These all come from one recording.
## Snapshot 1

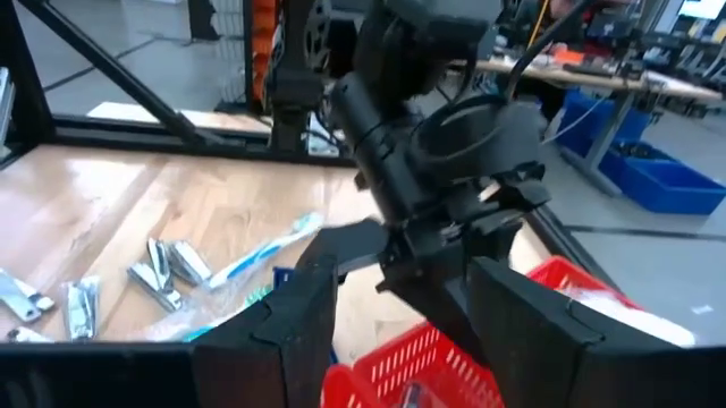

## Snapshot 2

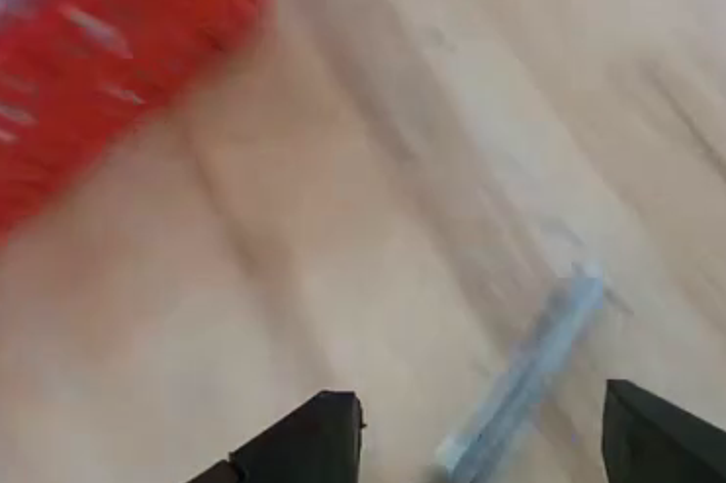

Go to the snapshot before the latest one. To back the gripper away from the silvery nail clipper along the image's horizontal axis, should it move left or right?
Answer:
Right.
